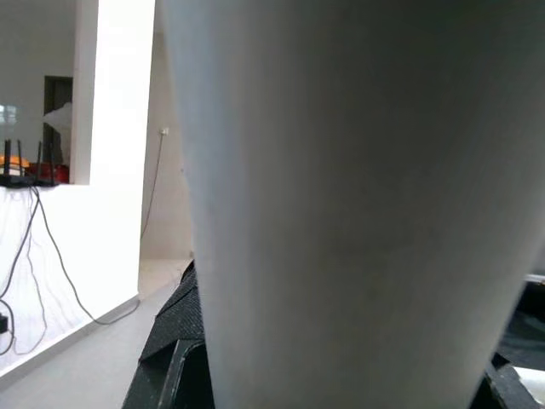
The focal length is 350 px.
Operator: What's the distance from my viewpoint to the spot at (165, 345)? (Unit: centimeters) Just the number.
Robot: 6.6
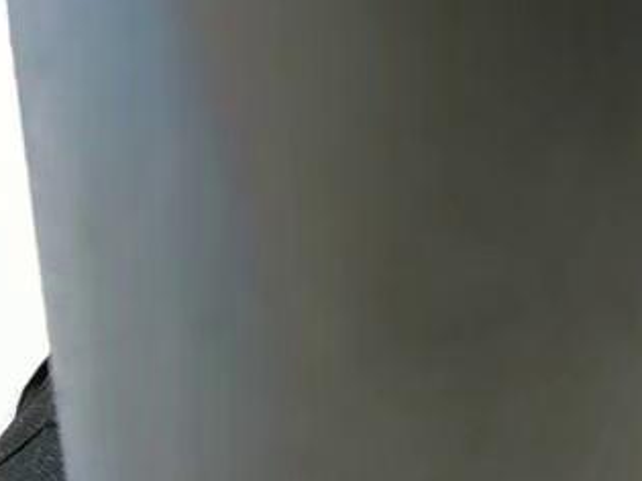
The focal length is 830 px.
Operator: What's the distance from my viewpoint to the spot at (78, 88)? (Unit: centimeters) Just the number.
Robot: 4.7
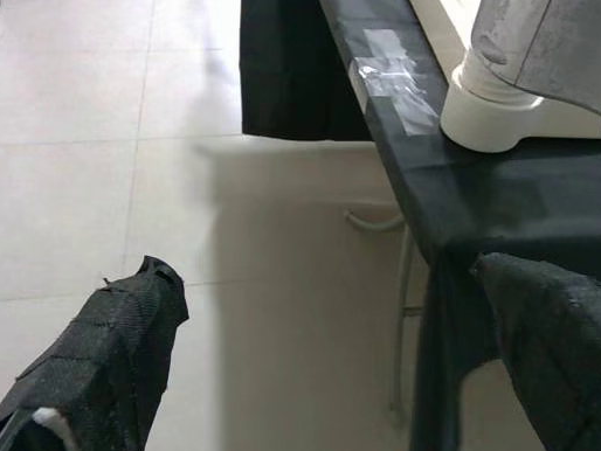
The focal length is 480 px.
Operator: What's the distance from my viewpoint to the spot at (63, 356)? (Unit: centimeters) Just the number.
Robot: 6.8
